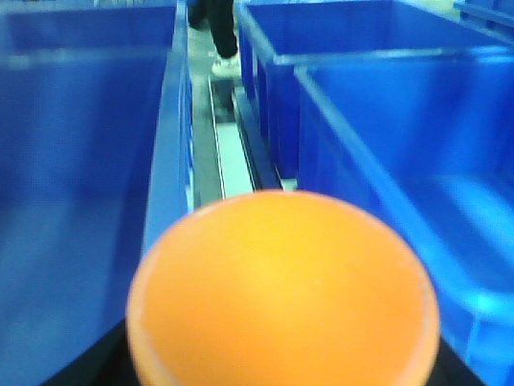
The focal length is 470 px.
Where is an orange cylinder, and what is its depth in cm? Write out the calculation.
Pixel: (283, 306)
Edge pixels: (126, 324), (438, 324)
Span in pixels = 438 - 126 = 312 px
Real span: about 4.9 cm
Distance = focal length * real span / span in pixels = 470 * 4.9 / 312 = 7.4 cm
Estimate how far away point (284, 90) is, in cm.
58.1
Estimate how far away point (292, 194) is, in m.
0.094
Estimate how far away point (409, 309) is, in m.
0.075
